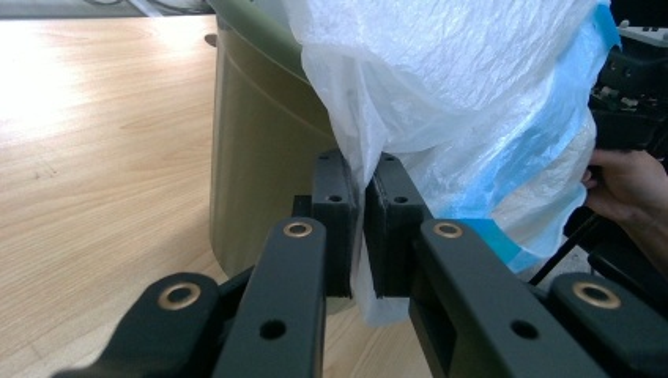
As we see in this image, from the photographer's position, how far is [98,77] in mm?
367

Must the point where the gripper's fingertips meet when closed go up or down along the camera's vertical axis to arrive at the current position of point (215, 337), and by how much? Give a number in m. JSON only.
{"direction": "down", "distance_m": 0.029}

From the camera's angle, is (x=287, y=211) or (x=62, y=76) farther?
(x=62, y=76)

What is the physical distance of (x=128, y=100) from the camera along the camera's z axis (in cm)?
35.9

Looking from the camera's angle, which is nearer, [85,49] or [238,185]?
[238,185]

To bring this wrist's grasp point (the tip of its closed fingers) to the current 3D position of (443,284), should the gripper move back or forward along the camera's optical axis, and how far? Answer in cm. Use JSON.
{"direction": "back", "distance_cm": 4.6}

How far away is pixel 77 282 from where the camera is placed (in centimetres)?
22.3

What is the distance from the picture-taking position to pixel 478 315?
0.166 ft

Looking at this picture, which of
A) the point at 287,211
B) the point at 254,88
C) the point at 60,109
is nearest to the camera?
the point at 254,88

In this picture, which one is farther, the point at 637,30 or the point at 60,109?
the point at 60,109

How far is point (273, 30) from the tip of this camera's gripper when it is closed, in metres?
0.06

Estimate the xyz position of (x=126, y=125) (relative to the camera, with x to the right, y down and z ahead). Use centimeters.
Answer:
(-20.3, -6.3, 33.3)

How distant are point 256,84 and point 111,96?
0.29m

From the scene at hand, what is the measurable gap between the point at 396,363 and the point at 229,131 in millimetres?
211

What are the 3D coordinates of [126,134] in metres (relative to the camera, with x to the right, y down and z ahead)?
(-0.198, -0.052, 0.325)

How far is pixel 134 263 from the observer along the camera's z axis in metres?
0.24

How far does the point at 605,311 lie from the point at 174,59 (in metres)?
0.50

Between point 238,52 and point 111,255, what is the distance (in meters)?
0.19

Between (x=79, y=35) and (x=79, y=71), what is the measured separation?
0.264ft

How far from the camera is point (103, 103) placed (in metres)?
0.34

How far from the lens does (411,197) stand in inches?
3.36

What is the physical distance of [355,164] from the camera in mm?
105

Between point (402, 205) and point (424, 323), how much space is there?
0.087ft

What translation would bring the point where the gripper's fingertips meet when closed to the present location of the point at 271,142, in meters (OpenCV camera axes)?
(-0.033, -0.017, 0.049)

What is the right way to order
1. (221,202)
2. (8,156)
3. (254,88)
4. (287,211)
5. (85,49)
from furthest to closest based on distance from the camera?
(85,49), (8,156), (221,202), (287,211), (254,88)

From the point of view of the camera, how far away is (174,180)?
30.8 cm

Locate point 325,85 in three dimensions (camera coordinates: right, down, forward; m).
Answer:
(-0.003, -0.031, 0.102)
